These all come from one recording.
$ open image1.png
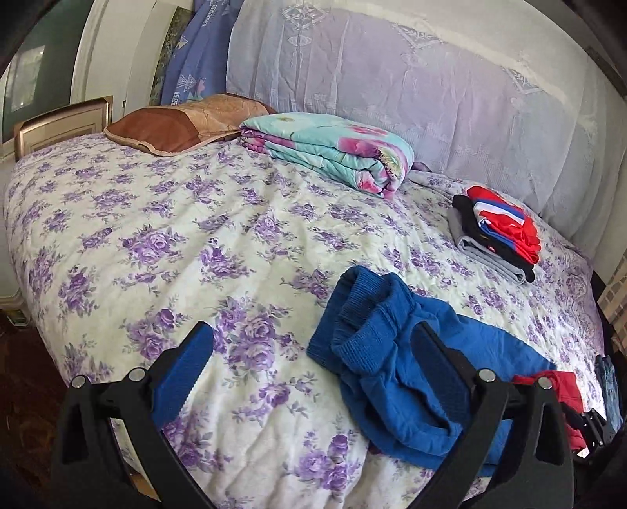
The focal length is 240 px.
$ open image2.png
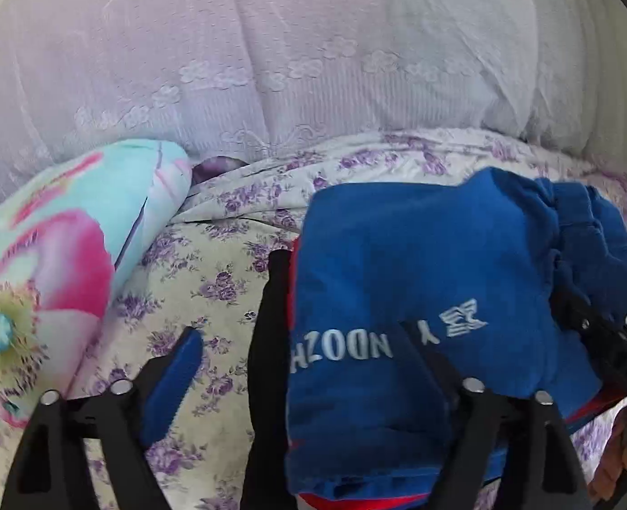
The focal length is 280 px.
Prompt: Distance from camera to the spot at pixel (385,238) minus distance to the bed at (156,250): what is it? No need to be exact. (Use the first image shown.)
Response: about 16 centimeters

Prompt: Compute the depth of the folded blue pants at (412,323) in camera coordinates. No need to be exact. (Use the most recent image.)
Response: about 11 centimeters

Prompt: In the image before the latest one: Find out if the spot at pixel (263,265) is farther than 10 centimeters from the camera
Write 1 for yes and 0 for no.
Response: 1

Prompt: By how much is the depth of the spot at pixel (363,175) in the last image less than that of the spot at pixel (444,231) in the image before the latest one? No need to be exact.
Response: 19 centimeters

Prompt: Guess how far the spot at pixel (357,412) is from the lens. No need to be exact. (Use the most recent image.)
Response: about 8 centimeters

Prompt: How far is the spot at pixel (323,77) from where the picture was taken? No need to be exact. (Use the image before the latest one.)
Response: about 74 centimeters

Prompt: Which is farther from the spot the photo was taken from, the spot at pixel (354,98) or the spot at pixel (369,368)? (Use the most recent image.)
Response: the spot at pixel (354,98)

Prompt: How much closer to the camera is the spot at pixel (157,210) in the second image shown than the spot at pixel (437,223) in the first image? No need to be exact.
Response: 21 centimeters

